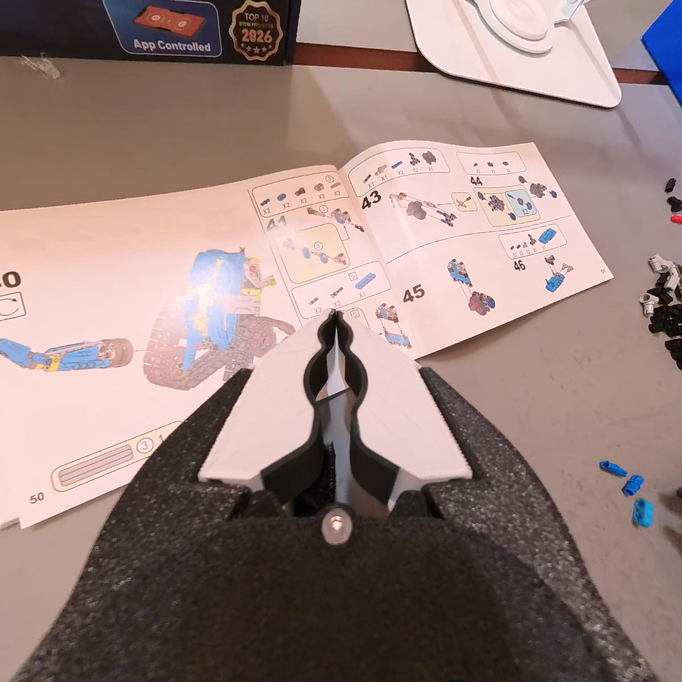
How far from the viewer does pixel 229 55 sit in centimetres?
17.7

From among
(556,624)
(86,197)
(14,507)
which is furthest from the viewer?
(86,197)

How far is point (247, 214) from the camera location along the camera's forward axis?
0.16 m

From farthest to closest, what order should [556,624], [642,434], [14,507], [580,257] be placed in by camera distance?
[580,257], [642,434], [14,507], [556,624]

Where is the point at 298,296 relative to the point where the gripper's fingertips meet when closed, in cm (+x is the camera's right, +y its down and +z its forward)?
(-2.3, -1.0, 0.2)

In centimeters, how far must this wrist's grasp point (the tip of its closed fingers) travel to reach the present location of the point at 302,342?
4.9

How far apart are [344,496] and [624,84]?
483 mm

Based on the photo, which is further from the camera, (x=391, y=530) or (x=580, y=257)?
(x=580, y=257)

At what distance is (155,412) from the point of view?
4.93 inches

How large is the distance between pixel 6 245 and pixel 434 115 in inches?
10.63

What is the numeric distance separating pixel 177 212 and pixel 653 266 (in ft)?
1.15

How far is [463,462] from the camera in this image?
0.07m

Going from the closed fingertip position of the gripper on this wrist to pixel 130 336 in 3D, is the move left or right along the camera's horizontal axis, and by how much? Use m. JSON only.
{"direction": "left", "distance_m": 0.096}

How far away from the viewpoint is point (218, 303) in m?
0.14

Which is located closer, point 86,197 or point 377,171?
point 86,197

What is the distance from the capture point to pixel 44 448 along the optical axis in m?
0.11

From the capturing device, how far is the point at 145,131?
15.7 cm

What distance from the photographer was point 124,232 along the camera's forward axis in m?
0.14

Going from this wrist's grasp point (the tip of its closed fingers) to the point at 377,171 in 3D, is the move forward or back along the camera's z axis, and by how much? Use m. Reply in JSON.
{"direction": "forward", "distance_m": 0.022}

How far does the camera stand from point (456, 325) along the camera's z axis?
161mm

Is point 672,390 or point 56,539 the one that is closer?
point 56,539

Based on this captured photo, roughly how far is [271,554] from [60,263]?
0.521ft

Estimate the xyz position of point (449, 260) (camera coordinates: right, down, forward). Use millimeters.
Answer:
(64, -48, 170)

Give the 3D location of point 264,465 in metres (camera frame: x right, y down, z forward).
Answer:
(-0.017, 0.028, 0.065)

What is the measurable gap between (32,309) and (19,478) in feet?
0.22

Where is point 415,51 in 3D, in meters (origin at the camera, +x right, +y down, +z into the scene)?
(0.060, -0.233, 0.230)

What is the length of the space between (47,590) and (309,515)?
9.7cm
